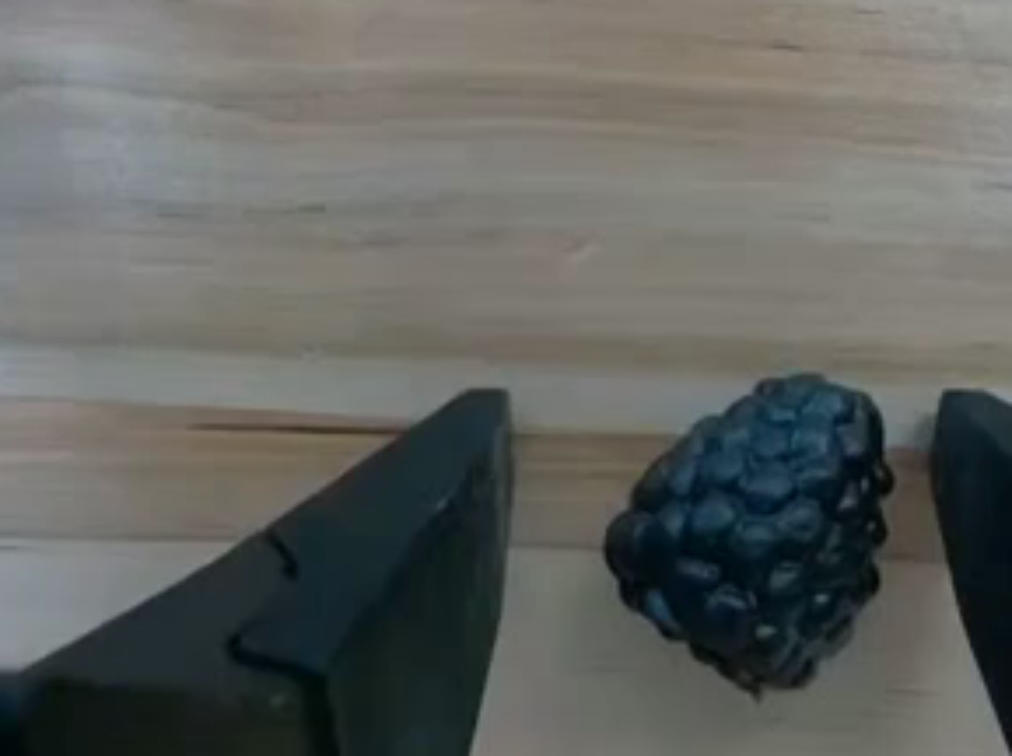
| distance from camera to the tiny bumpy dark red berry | 3.6 inches |
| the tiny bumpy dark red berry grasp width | 0.9 inches |
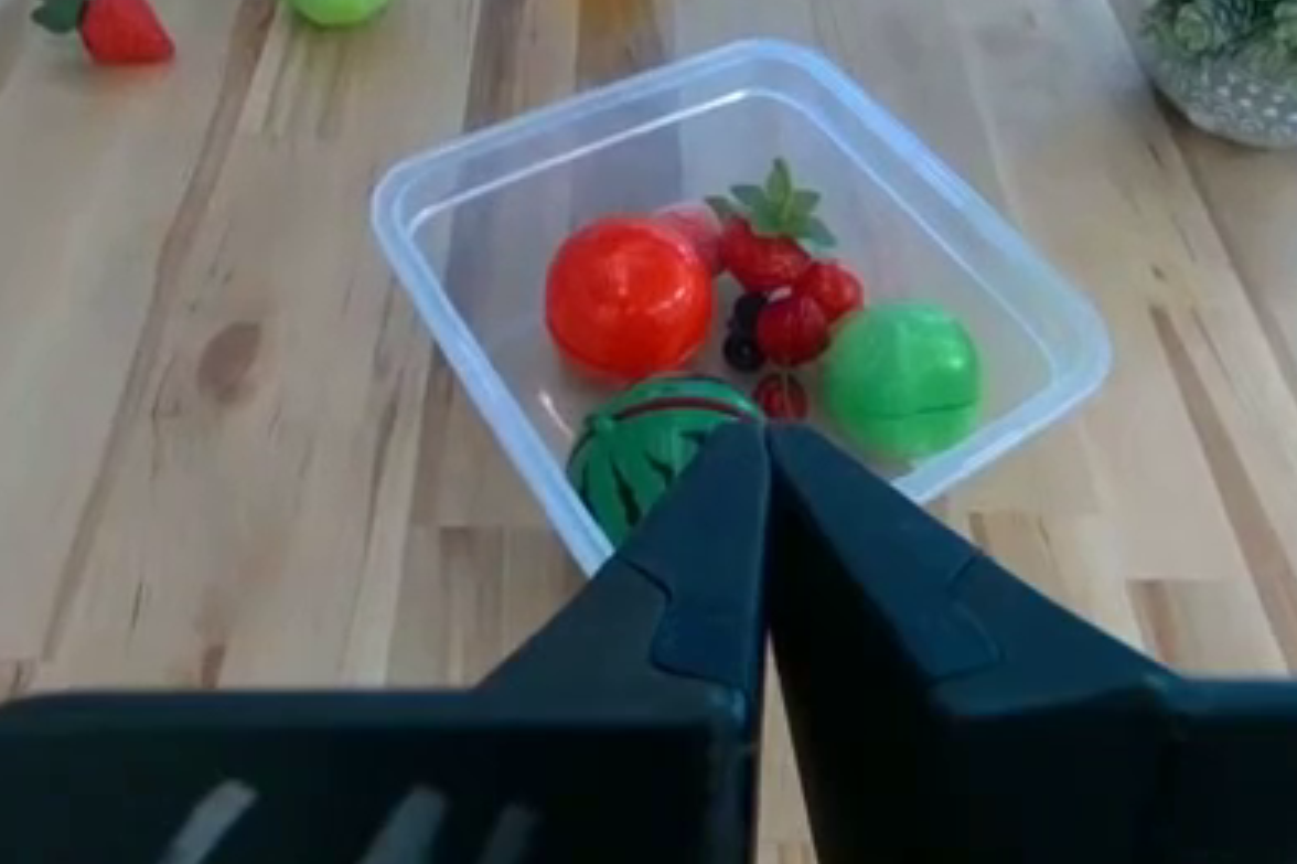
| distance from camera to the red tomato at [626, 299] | 13.8 inches |
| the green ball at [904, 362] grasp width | 2.0 inches |
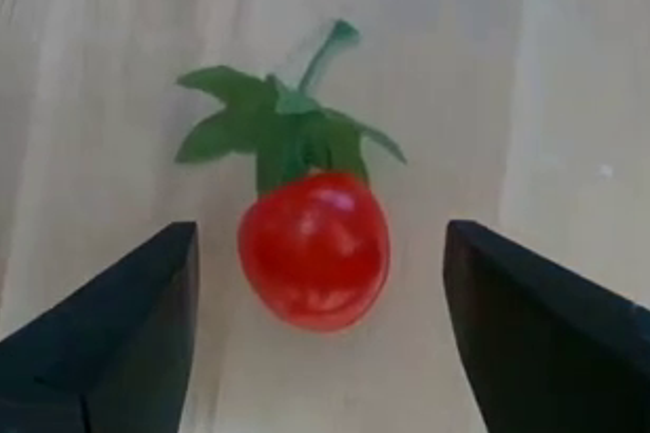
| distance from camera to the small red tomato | 4.3 inches |
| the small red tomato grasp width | 0.9 inches |
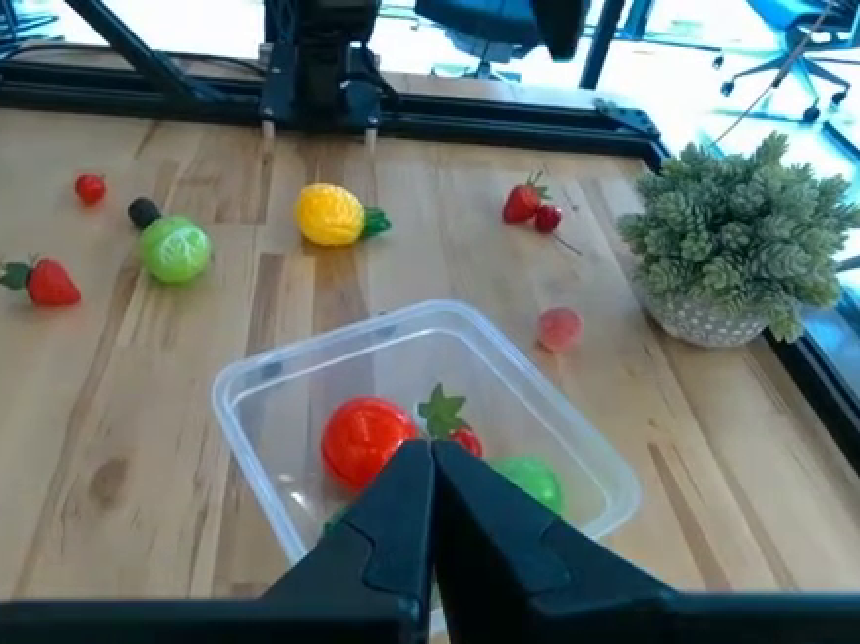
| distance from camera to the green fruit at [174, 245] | 18.1 inches |
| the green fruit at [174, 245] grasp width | 1.9 inches |
